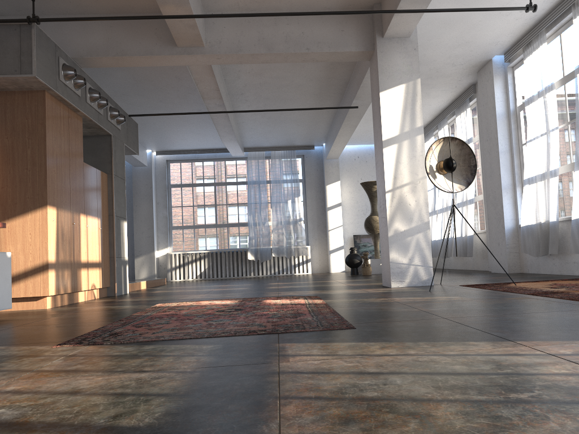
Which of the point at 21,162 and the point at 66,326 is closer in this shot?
the point at 66,326

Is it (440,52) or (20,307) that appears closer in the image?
(20,307)

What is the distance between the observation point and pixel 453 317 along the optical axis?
3.35m

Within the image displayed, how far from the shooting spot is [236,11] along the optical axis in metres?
7.02

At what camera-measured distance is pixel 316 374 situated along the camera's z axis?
190 centimetres

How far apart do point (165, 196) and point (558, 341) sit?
14393 mm

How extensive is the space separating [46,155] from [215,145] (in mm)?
8862

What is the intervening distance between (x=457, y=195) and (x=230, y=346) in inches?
394

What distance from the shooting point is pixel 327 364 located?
2.06m

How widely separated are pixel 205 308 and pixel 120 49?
4.16m

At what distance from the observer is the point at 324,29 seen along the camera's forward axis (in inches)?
280

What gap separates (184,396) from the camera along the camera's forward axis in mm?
1674

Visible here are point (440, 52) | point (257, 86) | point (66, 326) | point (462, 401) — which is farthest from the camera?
point (257, 86)

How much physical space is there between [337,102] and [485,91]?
329 centimetres

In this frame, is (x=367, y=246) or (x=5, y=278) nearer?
(x=5, y=278)

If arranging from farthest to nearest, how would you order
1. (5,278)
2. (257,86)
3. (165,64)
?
1. (257,86)
2. (165,64)
3. (5,278)

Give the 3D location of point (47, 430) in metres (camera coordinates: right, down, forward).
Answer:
(-0.73, 0.56, 1.39)

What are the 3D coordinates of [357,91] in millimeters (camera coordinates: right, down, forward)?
(860, -2508, 9220)

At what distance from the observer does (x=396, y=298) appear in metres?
5.01

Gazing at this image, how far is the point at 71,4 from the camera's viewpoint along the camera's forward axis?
21.7 feet

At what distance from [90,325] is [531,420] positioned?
3.62 m

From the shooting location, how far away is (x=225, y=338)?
2916 millimetres

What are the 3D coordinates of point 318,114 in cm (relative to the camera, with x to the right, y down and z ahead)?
(19, -278, 1230)
